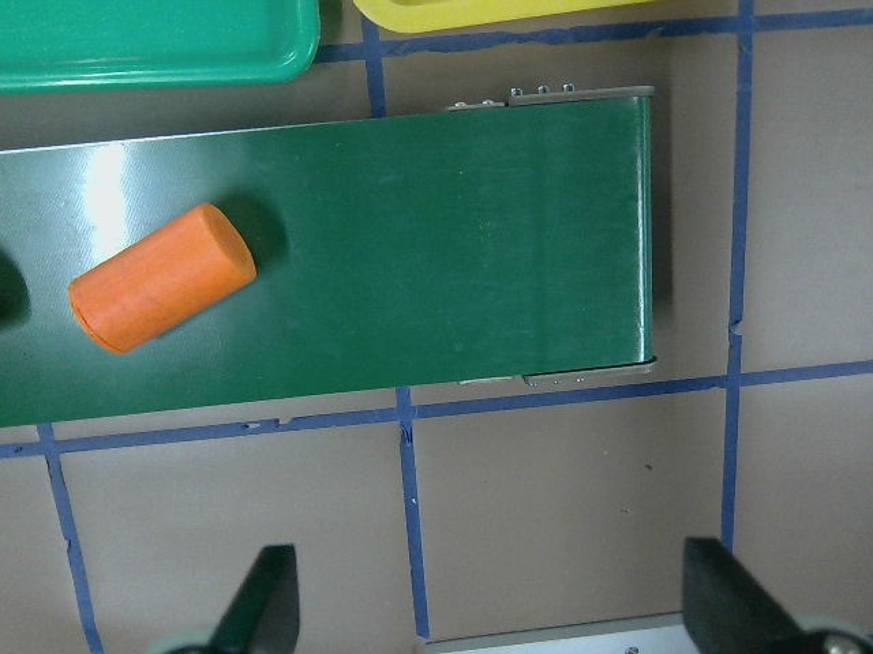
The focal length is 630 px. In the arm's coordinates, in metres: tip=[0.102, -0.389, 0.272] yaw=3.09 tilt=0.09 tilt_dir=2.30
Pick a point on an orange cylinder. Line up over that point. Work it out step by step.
Orange cylinder: pixel (188, 265)
Where the gripper would land: (438, 365)
Error right in the picture ~ -0.127 m
Error up in the picture ~ 0.064 m
Picture right, in the arm's axes = (cos(yaw), sin(yaw)) = (cos(3.09), sin(3.09)) = (-0.999, 0.052)
Picture up, in the arm's axes = (-sin(yaw), cos(yaw)) = (-0.052, -0.999)
Move = error right * picture right + error up * picture up = -0.127 * (-0.999, 0.052) + 0.064 * (-0.052, -0.999) = (0.124, -0.071) m
Target = tip + move = (0.102, -0.389) + (0.124, -0.071) = (0.226, -0.460) m
Length of the move = sqrt(0.124**2 + (-0.071)**2) = 0.143 m
Lined up already (within 0.02 m)? 0.143 >= 0.02, so no
